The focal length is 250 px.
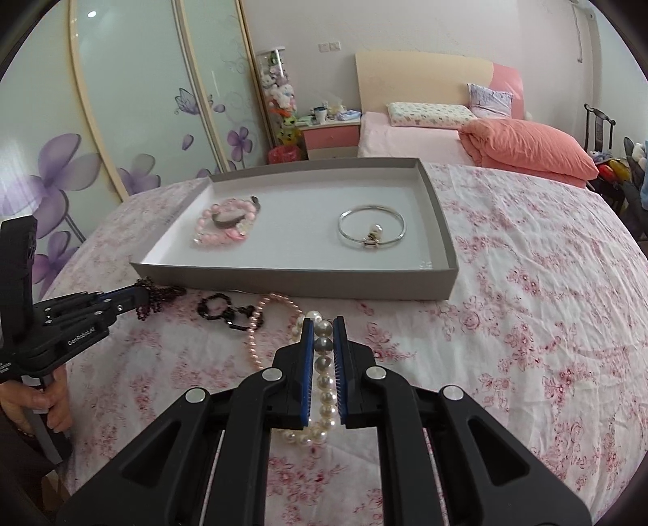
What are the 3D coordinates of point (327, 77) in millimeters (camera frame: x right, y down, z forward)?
(32, -1589, 1714)

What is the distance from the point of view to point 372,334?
6.75 inches

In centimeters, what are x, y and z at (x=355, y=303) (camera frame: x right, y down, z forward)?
(2.5, 3.2, 19.3)

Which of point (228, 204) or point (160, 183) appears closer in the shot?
point (228, 204)

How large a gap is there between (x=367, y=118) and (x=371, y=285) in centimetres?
189.6

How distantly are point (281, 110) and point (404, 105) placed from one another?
101.0cm

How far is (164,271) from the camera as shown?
0.708ft

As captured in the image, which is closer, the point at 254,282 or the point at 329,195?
the point at 254,282

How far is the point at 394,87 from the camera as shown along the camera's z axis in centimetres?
161.1

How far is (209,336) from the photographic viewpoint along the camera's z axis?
188 mm

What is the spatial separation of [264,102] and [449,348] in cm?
241.3

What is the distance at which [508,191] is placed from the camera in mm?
280

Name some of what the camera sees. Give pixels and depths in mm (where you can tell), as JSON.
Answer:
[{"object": "white pearl strand", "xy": [324, 384]}, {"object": "floral bedspread", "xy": [527, 324], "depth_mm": 145}]

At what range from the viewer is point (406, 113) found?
1.445 m

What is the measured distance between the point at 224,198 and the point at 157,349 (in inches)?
10.14

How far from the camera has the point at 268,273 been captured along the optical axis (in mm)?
185

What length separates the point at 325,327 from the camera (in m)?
0.124

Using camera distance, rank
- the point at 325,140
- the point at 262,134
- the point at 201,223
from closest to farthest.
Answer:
the point at 201,223, the point at 325,140, the point at 262,134
